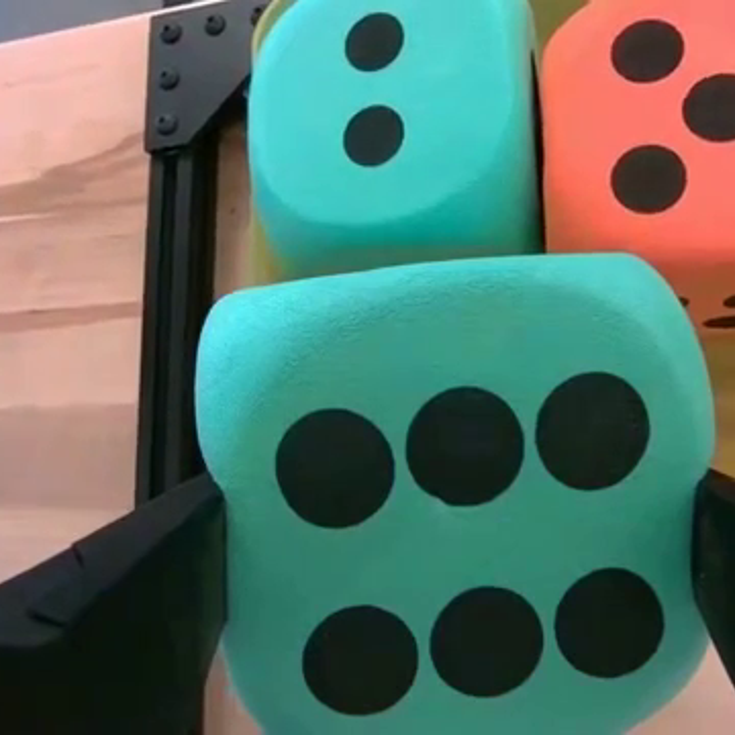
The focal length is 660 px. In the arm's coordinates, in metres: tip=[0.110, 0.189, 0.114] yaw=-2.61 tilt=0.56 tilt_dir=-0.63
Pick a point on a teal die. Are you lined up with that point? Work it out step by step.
Teal die: pixel (454, 491)
Going straight down, the gripper lands at: (463, 488)
Offset right in the image ≈ 0.001 m
Offset up in the image ≈ 0.000 m
Image right, in the arm's axes = (cos(yaw), sin(yaw)) = (cos(-2.61), sin(-2.61)) = (-0.862, -0.507)
Image up, in the arm's axes = (-sin(yaw), cos(yaw)) = (0.507, -0.862)
Move = offset right × image right + offset up × image up = 0.001 × (-0.862, -0.507) + 0.000 × (0.507, -0.862) = (-0.001, -0.001) m
Target = tip + move = (0.110, 0.189) + (-0.001, -0.001) = (0.109, 0.188) m
Length of the move = √((-0.001)² + (-0.001)²) = 0.001 m
Lined up (within 0.02 m)? 0.001 < 0.02, so yes
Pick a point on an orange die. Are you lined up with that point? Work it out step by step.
Orange die: pixel (723, 150)
Going straight down, the gripper lands at: (463, 488)
Offset right in the image ≈ 0.054 m
Offset up in the image ≈ 0.075 m
Image right, in the arm's axes = (cos(yaw), sin(yaw)) = (cos(-2.61), sin(-2.61)) = (-0.862, -0.507)
Image up, in the arm's axes = (-sin(yaw), cos(yaw)) = (0.507, -0.862)
Move = offset right × image right + offset up × image up = 0.054 × (-0.862, -0.507) + 0.075 × (0.507, -0.862) = (-0.009, -0.092) m
Target = tip + move = (0.110, 0.189) + (-0.009, -0.092) = (0.101, 0.097) m
Length of the move = √((-0.009)² + (-0.092)²) = 0.092 m
Lined up (within 0.02 m)? 0.092 ≥ 0.02, so no
